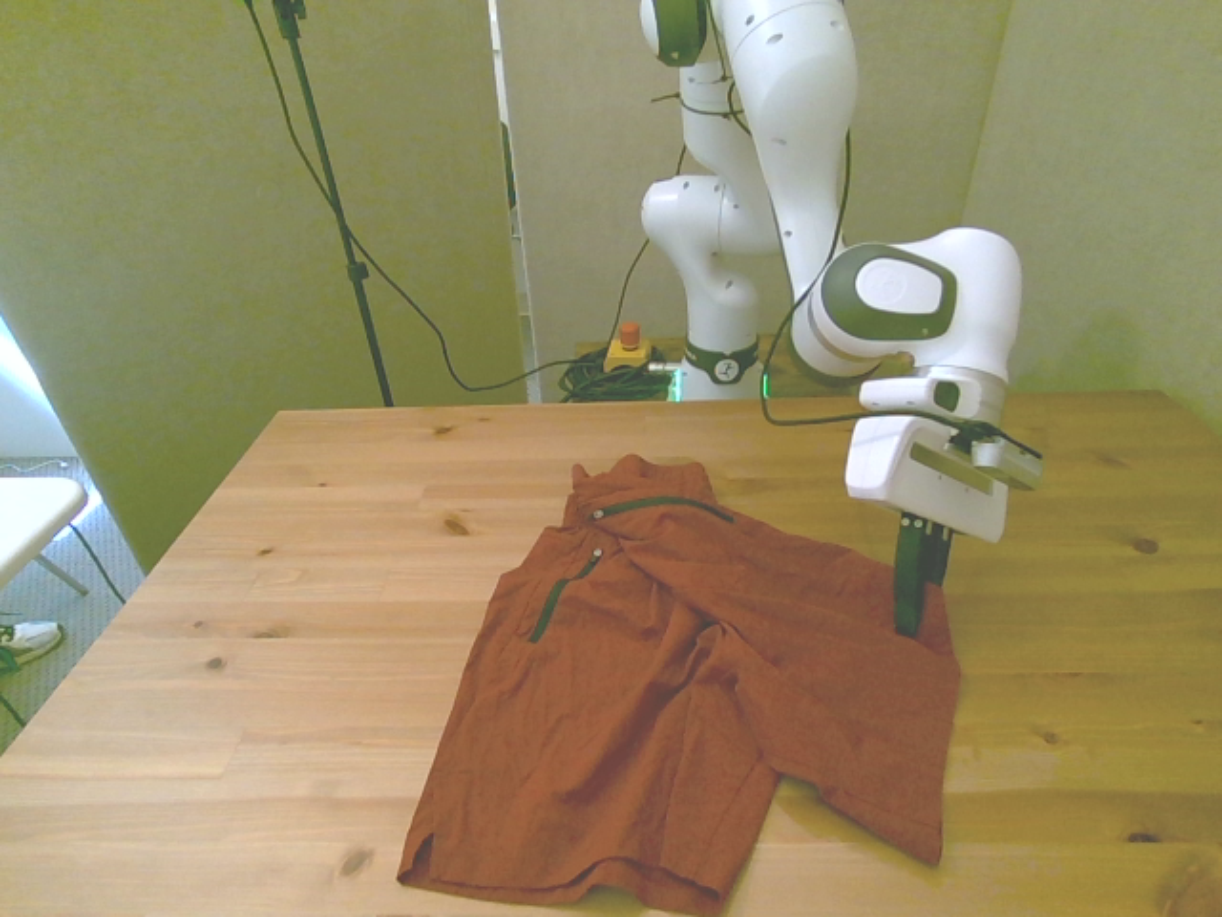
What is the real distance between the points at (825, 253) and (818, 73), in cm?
16.4
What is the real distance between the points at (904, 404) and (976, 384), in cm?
6.9
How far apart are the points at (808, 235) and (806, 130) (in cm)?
10.0
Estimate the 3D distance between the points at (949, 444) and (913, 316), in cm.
10.8
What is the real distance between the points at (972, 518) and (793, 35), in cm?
44.5
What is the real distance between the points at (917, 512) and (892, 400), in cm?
9.8
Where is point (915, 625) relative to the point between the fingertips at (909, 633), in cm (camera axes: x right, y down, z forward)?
0.0, -0.9, -1.2
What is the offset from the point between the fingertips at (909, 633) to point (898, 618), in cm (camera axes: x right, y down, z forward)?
-0.9, -1.3, 0.1
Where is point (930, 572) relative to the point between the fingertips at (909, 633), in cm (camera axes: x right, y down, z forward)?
1.6, -5.1, -0.4
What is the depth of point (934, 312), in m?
0.603
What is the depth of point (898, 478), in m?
0.575
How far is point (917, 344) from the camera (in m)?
0.623
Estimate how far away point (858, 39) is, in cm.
64.5
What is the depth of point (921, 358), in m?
0.626
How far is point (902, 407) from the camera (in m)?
0.584
